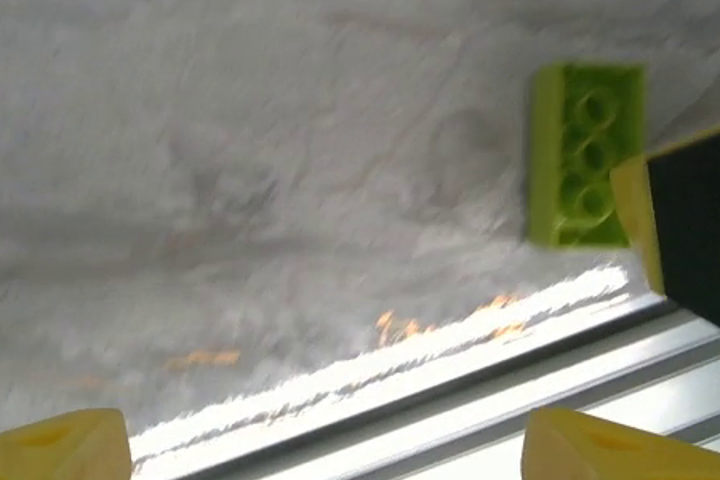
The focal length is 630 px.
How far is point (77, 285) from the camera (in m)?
0.21
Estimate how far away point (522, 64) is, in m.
0.23
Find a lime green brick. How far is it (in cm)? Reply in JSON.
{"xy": [588, 103], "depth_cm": 21.6}
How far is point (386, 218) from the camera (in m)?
0.23
